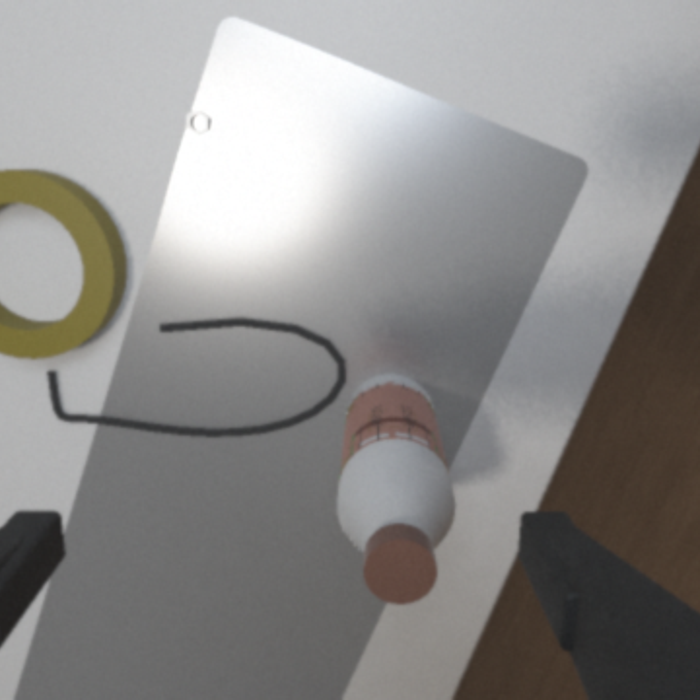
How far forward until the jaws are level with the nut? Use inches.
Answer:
roughly 11.1 in
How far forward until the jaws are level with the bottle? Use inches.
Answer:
roughly 5.7 in
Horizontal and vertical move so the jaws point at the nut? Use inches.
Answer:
2.9 in left / 4.2 in up
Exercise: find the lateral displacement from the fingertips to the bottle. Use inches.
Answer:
1.4 in right
